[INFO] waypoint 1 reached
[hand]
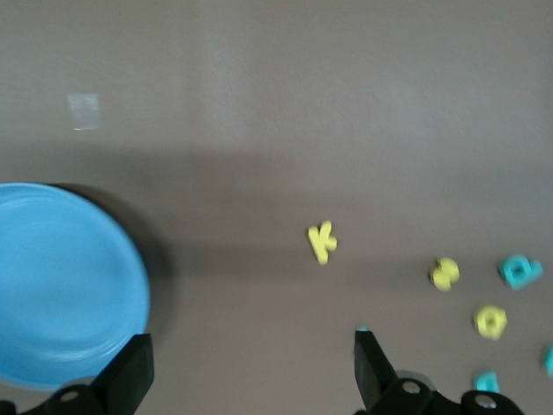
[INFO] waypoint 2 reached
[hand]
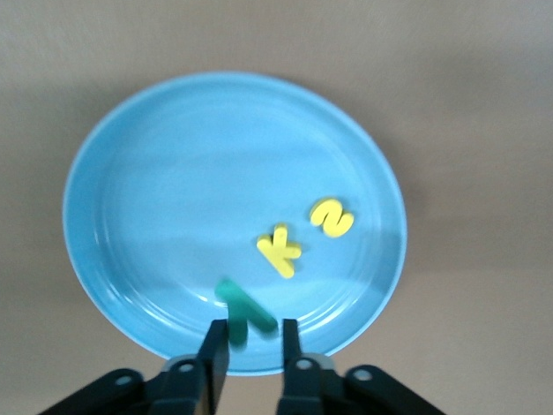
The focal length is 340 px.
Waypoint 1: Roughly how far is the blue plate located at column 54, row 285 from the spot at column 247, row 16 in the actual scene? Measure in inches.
Approximately 11.8 inches
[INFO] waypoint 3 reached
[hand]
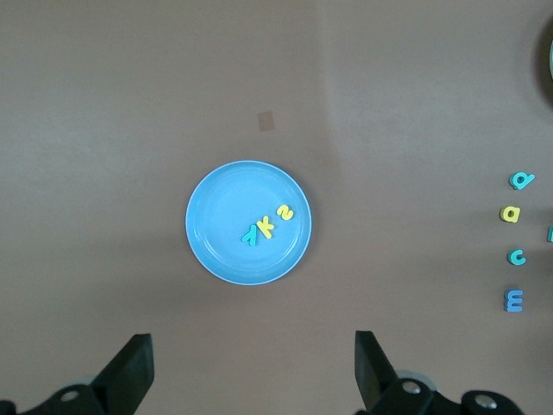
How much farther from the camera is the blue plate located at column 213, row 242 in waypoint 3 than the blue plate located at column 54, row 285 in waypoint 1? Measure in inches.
9.2 inches
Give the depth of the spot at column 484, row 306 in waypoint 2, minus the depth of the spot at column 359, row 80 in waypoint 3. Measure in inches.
-11.5 inches
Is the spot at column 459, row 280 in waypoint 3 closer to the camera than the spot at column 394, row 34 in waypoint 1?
No
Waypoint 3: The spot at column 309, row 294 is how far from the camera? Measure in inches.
Approximately 22.3 inches
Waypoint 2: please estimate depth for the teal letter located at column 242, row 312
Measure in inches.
Approximately 5.6 inches
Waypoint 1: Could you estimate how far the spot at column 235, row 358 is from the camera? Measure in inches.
Approximately 13.4 inches
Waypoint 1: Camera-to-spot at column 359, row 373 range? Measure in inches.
Approximately 5.5 inches
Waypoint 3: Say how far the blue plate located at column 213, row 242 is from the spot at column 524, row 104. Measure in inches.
Approximately 21.1 inches
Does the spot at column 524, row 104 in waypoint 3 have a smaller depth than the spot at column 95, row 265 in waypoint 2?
No
